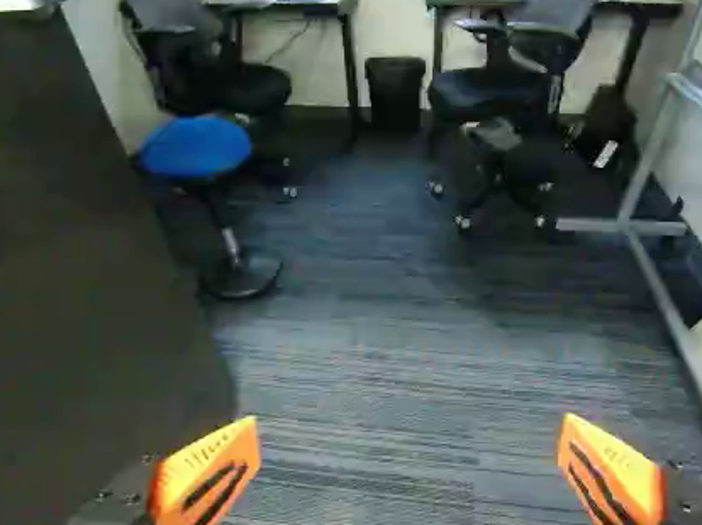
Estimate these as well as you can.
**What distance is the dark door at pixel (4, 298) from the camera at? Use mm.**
That's 517 mm.

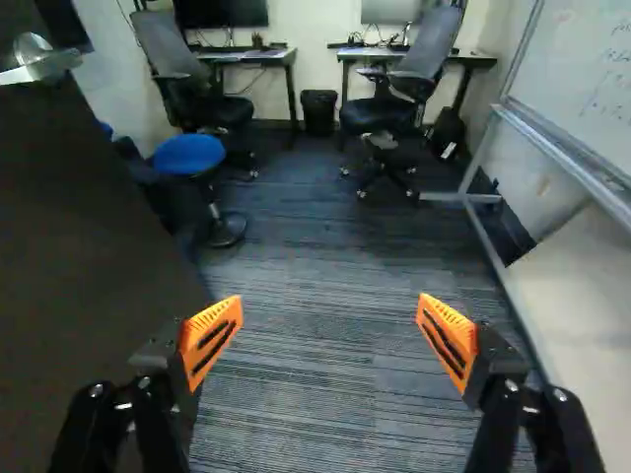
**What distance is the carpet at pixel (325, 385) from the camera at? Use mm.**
That's 908 mm.

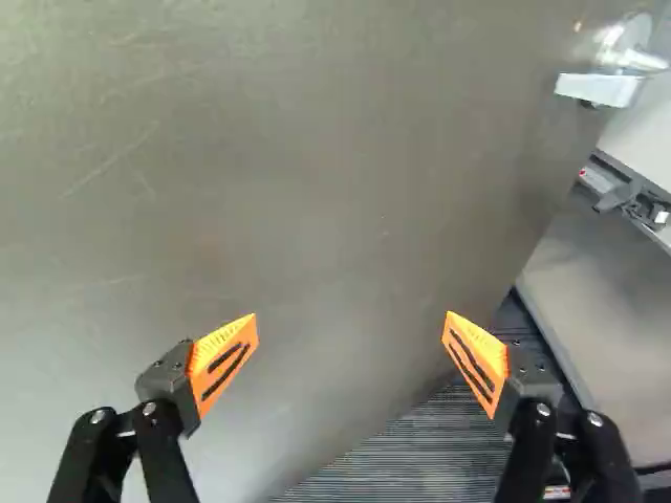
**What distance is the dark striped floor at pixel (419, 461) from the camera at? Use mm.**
That's 807 mm.

